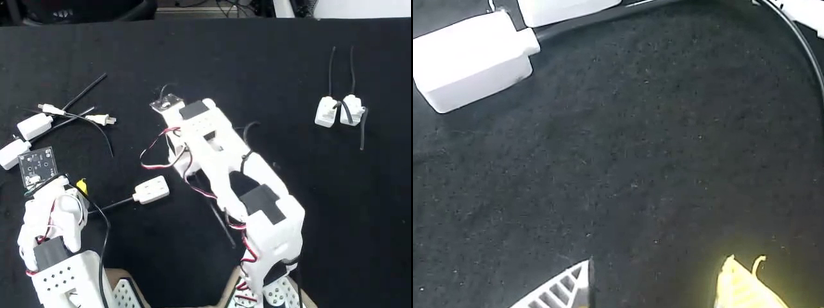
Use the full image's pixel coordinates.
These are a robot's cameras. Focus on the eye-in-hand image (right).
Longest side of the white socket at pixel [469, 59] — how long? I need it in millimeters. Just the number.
56
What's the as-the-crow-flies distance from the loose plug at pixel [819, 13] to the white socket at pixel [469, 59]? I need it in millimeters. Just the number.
152
